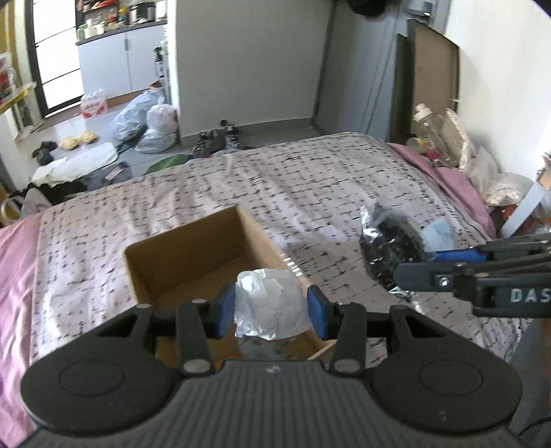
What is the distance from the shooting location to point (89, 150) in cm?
135.5

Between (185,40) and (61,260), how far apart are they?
1.205m

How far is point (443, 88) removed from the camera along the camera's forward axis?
0.723 meters

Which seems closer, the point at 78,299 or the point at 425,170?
the point at 78,299

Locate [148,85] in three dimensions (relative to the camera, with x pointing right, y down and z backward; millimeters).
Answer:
(-1182, -1399, -1975)

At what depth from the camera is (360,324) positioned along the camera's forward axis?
8.3 centimetres

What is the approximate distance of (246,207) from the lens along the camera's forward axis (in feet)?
1.514

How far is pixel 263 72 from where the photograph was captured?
1.320m

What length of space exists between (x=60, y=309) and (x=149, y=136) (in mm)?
1293

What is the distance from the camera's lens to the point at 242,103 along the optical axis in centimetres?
142.0

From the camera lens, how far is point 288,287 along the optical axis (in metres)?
0.149

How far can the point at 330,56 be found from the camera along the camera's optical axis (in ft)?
4.381

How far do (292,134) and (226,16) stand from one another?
88.9cm

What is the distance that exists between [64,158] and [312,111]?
180.5 centimetres

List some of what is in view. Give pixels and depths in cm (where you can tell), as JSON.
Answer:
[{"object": "patterned bedspread", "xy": [309, 179], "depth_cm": 53.3}, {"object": "open cardboard box", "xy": [179, 251], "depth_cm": 30.5}, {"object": "pink sheet", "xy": [17, 275]}]

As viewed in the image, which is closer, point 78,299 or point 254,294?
point 254,294

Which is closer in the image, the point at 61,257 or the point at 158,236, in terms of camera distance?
the point at 158,236

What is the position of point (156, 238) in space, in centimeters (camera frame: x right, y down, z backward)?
(-13.3, 0.9, -27.8)
